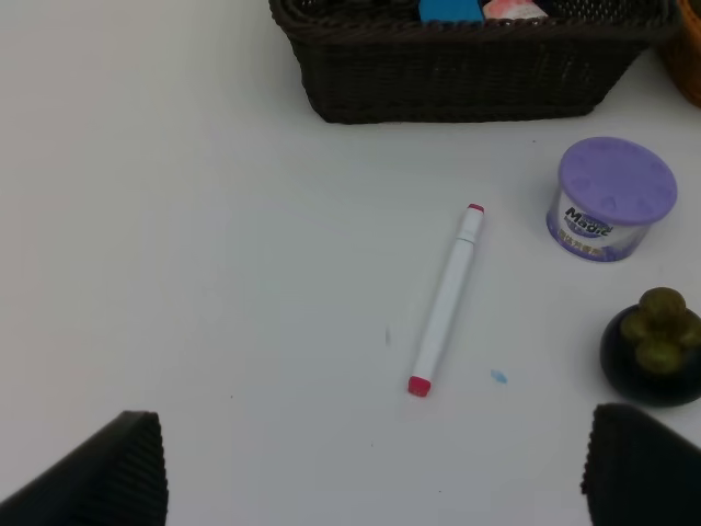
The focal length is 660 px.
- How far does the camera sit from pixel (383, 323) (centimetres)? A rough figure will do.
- around 44 cm
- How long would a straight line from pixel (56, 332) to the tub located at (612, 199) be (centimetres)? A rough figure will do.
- around 37 cm
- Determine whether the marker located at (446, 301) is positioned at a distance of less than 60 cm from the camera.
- yes
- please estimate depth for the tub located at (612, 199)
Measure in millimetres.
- around 442 mm
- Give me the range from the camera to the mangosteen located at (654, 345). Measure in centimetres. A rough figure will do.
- around 38 cm
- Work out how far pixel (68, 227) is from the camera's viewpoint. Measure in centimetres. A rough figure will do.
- around 48 cm
